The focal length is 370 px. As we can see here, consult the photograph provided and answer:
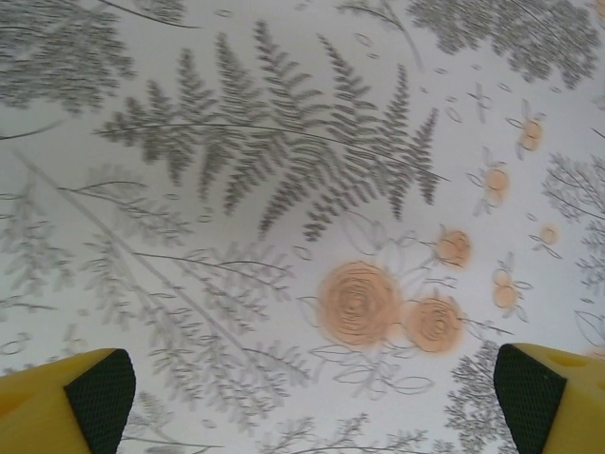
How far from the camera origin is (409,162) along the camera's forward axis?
0.607ft

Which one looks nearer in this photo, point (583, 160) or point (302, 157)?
point (302, 157)

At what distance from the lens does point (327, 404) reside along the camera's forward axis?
17.0cm

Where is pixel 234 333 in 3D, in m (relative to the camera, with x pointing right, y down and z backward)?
(-0.030, 0.047, -0.164)

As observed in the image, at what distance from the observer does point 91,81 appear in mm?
158

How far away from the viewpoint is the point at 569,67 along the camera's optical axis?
8.17 inches

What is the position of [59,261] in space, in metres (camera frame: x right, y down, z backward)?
(-0.100, 0.014, -0.152)

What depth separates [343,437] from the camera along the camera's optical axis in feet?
0.561

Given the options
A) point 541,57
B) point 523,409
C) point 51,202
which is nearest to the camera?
point 523,409

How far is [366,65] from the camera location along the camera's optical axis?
183mm

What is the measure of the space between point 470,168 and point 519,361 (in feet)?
0.427

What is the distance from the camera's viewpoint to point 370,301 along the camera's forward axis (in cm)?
17.7

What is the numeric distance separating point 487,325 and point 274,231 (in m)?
0.120

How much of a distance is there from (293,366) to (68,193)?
0.122 meters

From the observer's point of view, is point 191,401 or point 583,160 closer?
point 191,401

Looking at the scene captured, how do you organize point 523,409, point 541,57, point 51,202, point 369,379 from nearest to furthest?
point 523,409, point 51,202, point 369,379, point 541,57

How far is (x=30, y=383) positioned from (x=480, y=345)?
0.187m

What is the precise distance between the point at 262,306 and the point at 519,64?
190mm

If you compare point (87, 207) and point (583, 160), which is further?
point (583, 160)

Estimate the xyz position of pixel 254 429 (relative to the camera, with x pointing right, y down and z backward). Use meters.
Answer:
(-0.021, 0.090, -0.163)

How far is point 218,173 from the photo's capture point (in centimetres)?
16.7

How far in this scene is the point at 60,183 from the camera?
154 millimetres

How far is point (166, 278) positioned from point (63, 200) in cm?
5.3
